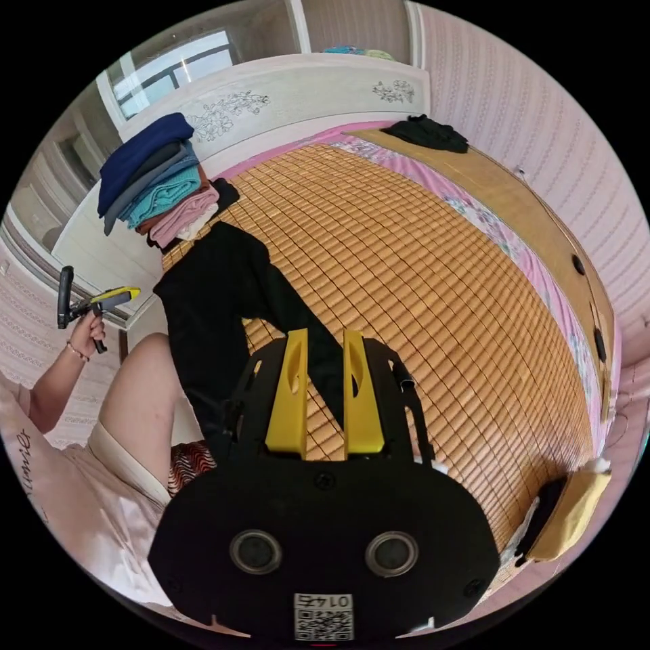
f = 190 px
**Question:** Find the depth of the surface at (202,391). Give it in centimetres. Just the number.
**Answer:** 33.7

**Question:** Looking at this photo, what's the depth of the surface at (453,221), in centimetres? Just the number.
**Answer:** 45.1

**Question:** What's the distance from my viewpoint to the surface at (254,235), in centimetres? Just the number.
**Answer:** 46.9

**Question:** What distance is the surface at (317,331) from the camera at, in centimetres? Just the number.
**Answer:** 36.6

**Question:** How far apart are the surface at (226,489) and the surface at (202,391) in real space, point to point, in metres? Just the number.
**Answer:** 0.386

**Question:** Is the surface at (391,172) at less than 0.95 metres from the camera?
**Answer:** Yes.

